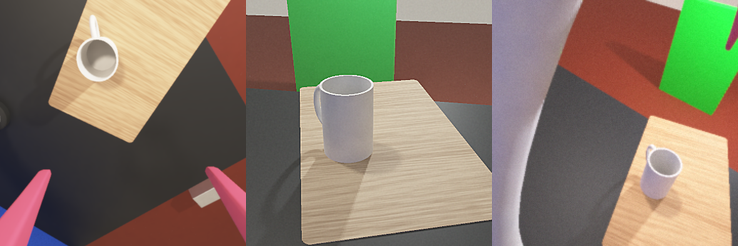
### The mug located at (97,55) closer than the spot at pixel (232,5)?
yes

### The spot at pixel (240,26) closer than the spot at pixel (158,119)?
no

### The spot at pixel (101,212) closer than the spot at pixel (37,56)?
no

